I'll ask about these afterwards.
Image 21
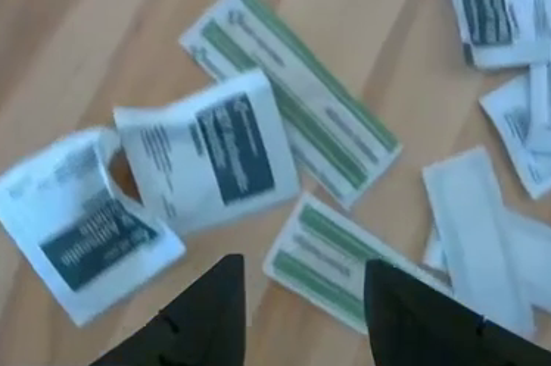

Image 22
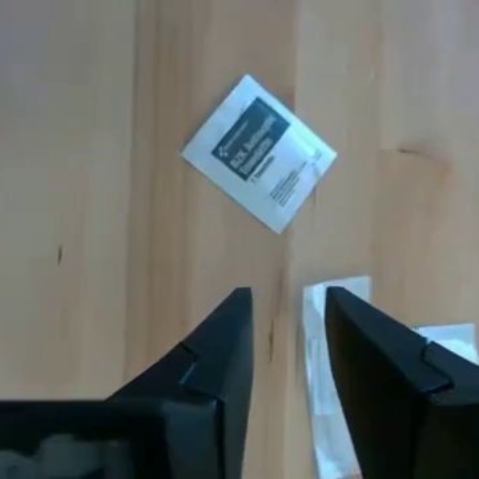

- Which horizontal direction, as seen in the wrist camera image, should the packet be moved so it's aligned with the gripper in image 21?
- Right
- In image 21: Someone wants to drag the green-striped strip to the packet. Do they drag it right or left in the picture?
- Left
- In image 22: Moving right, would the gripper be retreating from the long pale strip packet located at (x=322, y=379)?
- No
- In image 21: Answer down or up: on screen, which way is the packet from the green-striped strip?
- Down
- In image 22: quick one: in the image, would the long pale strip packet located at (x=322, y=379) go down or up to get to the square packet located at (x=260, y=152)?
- Up
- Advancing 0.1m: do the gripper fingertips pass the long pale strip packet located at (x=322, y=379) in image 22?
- Yes
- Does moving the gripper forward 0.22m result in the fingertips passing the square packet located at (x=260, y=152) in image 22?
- Yes
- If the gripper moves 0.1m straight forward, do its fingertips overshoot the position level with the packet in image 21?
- Yes
